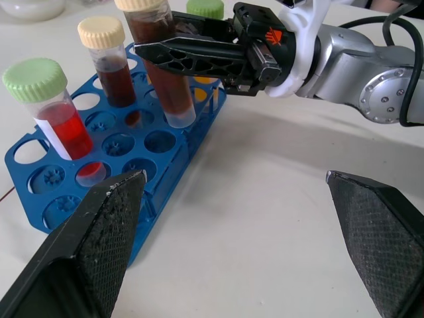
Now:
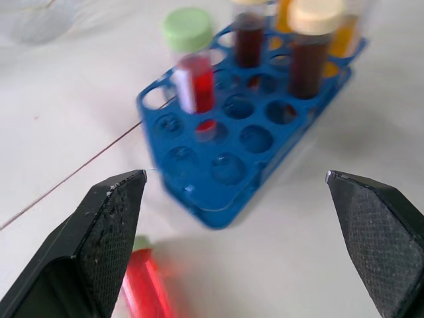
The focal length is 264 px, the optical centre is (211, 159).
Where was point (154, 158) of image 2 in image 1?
[32, 215]
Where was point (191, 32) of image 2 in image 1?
[39, 81]
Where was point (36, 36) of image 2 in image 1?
out of view
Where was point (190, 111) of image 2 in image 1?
[68, 158]
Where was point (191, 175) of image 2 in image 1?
hidden
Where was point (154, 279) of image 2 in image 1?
out of view
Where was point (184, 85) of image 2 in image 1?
[51, 134]
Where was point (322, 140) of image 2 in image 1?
[210, 159]
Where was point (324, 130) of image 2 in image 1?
[210, 149]
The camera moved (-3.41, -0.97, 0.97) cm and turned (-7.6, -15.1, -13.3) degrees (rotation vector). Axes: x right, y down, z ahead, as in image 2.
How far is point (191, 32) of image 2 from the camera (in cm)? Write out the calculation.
In image 1: (39, 81)
Lens distortion: small
Without the rotation = (39, 81) rotated by (7.6, 15.1, 13.3) degrees = (142, 25)
Shift in x = 142 - 191 = -49 px
Pixels from centre = 142 - 211 = -69 px
Depth = (focal length * move right - pixels from centre * move ahead) / shift = (264 * (-3.41) - (-69) * 0.97) / (-49) = (-900.24 - (-66.93)) / (-49) = -833.31 / (-49) = 17.0 cm
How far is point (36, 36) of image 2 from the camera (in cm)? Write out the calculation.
In image 1: out of view, so can't triangulate
Depth ~ 35.2 cm
